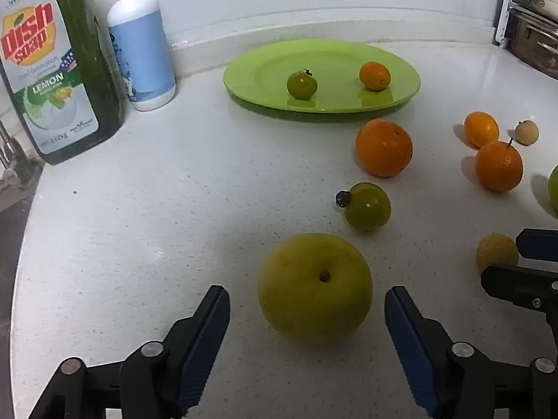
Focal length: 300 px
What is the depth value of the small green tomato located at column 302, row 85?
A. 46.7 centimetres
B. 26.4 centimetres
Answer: B. 26.4 centimetres
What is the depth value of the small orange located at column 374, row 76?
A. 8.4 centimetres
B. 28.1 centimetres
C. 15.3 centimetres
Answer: B. 28.1 centimetres
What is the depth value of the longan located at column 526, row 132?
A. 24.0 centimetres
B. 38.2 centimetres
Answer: A. 24.0 centimetres
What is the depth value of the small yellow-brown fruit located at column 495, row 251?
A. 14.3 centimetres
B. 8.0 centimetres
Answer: A. 14.3 centimetres
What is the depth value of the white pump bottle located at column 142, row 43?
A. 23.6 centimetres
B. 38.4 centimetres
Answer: A. 23.6 centimetres
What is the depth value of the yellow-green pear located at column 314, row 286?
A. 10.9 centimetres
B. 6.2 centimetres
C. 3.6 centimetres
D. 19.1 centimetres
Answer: A. 10.9 centimetres
